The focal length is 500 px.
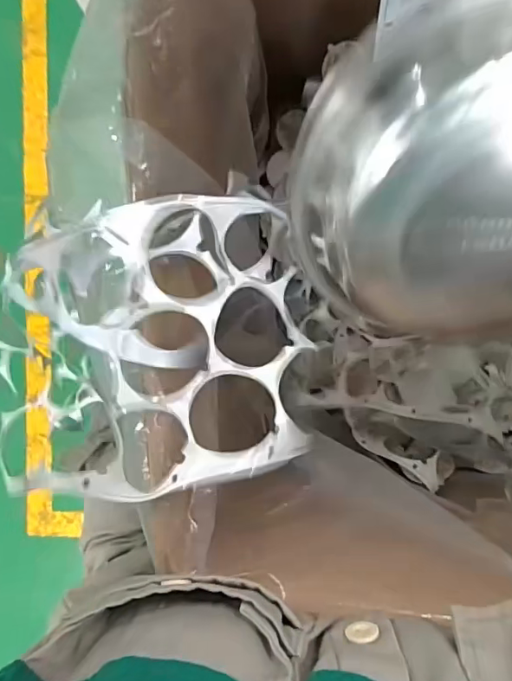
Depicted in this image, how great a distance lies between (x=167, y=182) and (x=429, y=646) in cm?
27.5

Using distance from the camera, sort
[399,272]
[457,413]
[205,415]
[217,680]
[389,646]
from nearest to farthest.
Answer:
[217,680] < [389,646] < [399,272] < [205,415] < [457,413]

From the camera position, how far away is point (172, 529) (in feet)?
0.946

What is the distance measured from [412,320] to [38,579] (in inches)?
18.87

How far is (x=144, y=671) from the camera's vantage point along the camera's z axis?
0.604ft

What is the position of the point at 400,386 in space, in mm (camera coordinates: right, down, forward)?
(172, 55, 598)

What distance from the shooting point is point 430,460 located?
50.5 centimetres

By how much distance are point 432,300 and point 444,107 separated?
0.330 ft

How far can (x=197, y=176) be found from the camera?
0.325m

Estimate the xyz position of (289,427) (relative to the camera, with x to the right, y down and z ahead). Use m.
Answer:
(0.020, 0.052, 0.296)

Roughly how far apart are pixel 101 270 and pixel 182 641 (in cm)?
19.4

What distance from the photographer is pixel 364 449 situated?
1.702ft

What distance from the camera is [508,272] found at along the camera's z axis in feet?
0.911

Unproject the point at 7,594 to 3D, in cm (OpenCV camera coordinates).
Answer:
(-25.5, 26.0, 49.4)

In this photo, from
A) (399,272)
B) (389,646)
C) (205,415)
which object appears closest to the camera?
(389,646)

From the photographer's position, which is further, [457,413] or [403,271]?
[457,413]

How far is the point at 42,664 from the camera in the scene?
0.666 feet

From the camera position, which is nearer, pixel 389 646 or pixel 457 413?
pixel 389 646

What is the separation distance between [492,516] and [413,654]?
0.724 feet

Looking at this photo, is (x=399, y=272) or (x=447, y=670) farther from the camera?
(x=399, y=272)

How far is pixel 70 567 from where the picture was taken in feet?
1.819

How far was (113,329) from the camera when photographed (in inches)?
10.99
